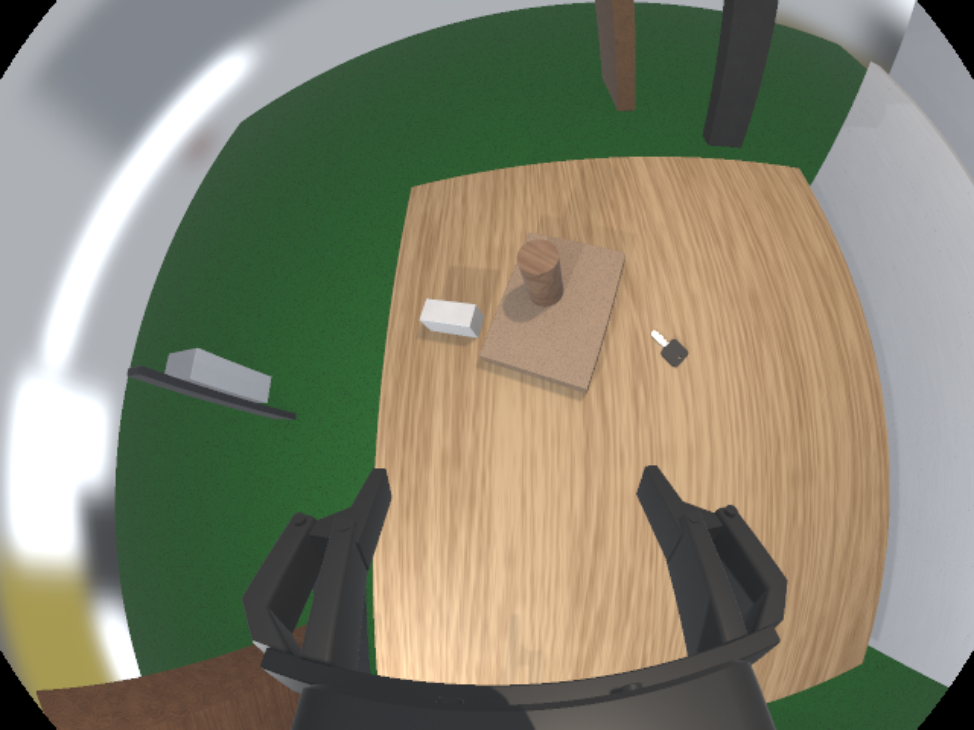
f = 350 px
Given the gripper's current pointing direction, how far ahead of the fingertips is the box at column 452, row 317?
28.0 cm.

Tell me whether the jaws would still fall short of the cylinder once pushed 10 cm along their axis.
Yes.

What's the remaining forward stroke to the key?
23.0 cm.

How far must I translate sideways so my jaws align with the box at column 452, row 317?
Left by 5.2 cm.

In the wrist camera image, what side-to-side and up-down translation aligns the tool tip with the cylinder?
Right by 3.5 cm / up by 4.4 cm.

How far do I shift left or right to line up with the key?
Right by 18.5 cm.

